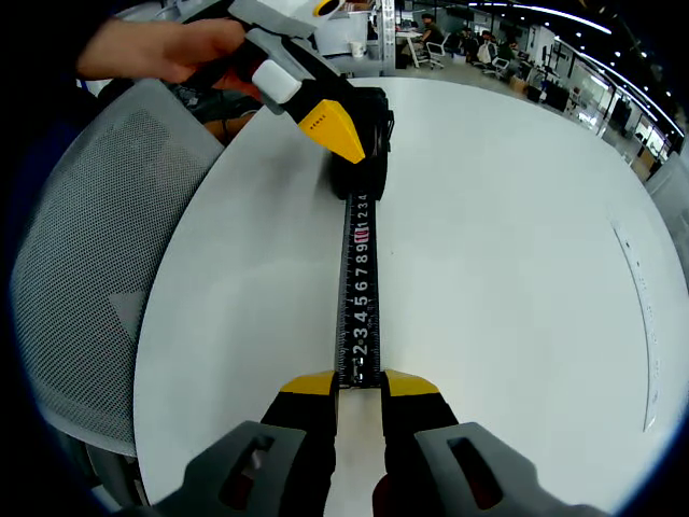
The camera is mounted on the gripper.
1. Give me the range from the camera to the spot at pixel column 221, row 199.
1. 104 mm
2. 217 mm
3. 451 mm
2.
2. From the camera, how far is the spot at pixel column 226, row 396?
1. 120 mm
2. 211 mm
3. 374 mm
1.
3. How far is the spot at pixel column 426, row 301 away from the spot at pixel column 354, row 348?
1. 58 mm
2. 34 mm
1.
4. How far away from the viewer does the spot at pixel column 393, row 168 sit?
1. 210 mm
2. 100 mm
1.
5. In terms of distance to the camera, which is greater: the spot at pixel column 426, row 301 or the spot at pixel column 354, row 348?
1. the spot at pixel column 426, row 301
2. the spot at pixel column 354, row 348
1.
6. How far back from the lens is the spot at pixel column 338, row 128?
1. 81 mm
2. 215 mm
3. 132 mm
3.
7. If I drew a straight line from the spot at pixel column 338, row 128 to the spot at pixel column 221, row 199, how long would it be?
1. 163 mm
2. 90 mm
1.
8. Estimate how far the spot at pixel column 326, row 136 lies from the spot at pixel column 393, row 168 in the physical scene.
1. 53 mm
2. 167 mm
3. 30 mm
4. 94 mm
4.
